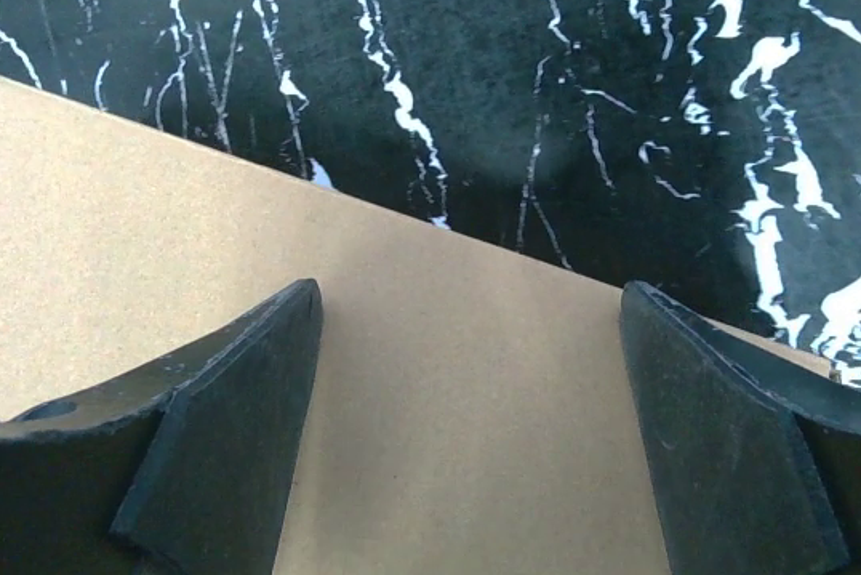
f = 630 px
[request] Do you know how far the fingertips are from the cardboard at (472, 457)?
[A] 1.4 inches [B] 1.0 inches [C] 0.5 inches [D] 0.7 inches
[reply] A
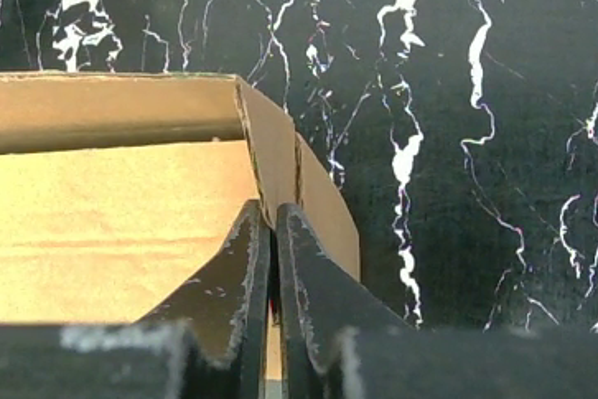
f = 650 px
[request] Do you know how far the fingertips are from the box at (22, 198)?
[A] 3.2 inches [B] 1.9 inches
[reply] A
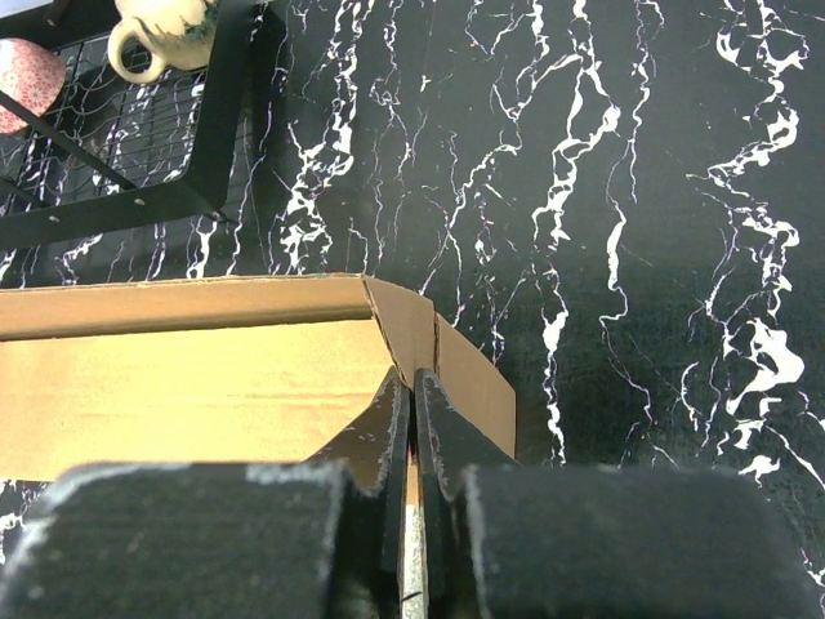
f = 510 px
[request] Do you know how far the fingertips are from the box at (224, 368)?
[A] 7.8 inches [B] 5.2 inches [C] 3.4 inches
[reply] C
